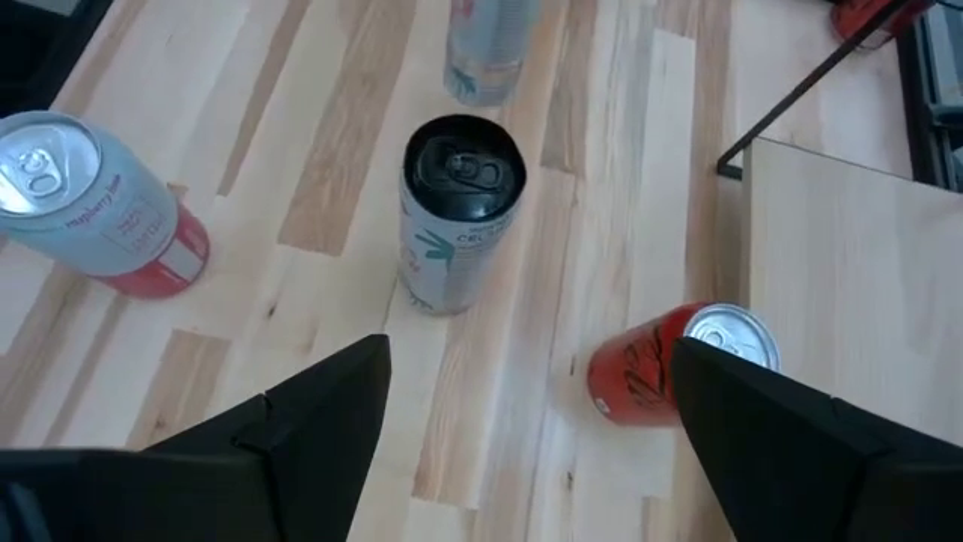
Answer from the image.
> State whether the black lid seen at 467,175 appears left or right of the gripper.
left
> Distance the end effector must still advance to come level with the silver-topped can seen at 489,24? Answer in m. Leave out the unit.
0.259
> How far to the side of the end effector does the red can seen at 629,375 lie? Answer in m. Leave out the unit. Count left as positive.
-0.071
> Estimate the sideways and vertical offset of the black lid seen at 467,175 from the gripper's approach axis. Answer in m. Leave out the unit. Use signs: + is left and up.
0.020, 0.020
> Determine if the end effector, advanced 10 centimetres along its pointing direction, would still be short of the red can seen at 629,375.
yes
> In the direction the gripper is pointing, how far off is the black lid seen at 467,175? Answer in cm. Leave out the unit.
12.0
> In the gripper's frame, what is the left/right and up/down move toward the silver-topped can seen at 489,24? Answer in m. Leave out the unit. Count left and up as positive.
0.009, 0.096
